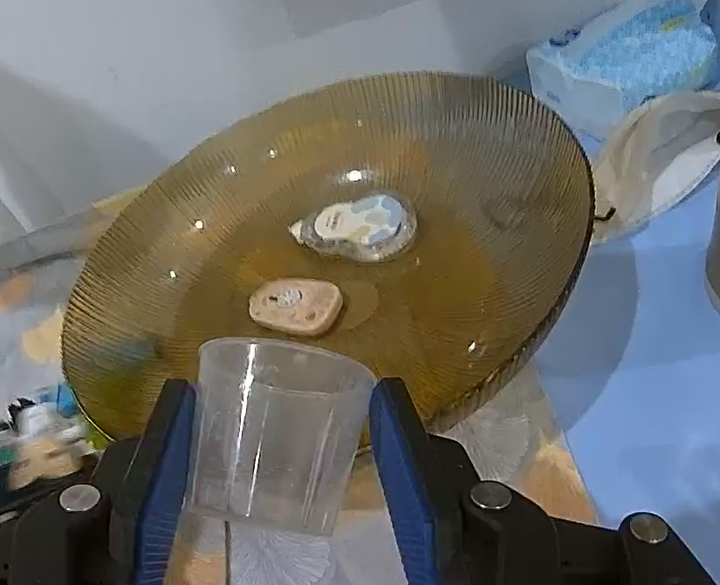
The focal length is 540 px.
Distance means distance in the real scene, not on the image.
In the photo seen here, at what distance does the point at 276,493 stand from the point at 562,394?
0.160 metres

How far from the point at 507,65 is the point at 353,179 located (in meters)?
0.202

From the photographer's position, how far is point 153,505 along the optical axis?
78 millimetres

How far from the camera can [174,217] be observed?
0.334 metres

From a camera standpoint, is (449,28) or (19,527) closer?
(19,527)

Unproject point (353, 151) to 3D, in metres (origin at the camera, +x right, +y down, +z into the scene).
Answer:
(-0.003, -0.093, 0.347)

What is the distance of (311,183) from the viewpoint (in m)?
0.354

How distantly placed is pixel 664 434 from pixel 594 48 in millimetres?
270

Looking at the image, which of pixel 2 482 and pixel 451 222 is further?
pixel 451 222

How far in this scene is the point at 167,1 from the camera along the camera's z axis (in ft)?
1.183

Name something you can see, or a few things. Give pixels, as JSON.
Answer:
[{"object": "clear cup", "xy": [273, 433]}]

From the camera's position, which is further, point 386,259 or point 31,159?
point 31,159

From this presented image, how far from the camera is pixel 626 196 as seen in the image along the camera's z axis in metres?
0.281

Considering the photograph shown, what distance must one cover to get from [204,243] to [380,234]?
0.386 feet

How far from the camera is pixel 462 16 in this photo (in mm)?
399

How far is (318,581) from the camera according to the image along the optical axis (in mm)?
198

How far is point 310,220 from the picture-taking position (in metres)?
0.345

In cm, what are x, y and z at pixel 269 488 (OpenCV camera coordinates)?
(-1.9, 4.3, 11.1)
